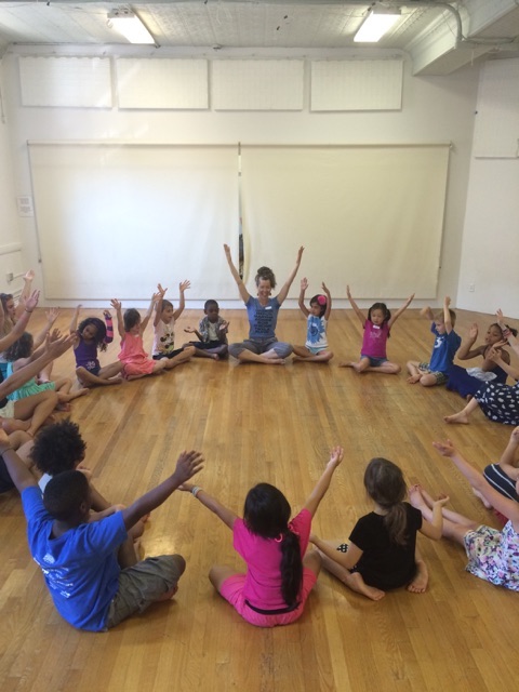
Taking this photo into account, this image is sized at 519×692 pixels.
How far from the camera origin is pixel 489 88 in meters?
6.31

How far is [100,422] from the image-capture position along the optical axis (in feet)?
12.1

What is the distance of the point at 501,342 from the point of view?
3619 mm

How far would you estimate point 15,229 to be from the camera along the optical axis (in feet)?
22.4

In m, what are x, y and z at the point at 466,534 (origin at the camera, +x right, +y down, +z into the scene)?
(0.89, 0.81, 2.31)

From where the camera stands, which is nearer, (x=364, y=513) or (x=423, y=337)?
(x=364, y=513)

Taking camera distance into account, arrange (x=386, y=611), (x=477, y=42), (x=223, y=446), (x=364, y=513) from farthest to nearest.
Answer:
(x=477, y=42)
(x=223, y=446)
(x=364, y=513)
(x=386, y=611)

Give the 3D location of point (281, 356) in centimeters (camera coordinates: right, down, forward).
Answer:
(20, 9, 492)

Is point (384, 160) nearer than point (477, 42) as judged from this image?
No

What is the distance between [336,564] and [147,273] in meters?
5.50

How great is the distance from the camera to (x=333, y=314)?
694 cm

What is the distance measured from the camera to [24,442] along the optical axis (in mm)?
2939

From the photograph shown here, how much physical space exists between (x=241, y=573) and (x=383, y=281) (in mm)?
5434

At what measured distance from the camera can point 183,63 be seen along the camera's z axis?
6.32 meters

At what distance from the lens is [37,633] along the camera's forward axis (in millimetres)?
1907

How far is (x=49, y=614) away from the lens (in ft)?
6.55

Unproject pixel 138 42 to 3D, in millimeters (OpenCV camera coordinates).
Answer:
(-1357, -3414, 6031)

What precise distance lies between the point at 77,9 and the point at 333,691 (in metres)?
5.89

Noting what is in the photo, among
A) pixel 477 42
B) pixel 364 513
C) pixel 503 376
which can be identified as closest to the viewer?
pixel 364 513

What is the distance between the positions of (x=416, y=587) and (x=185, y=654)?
924 mm

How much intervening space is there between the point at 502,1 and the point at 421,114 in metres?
2.28

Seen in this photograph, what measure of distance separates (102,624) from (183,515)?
2.47ft

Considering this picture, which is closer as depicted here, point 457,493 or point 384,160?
point 457,493
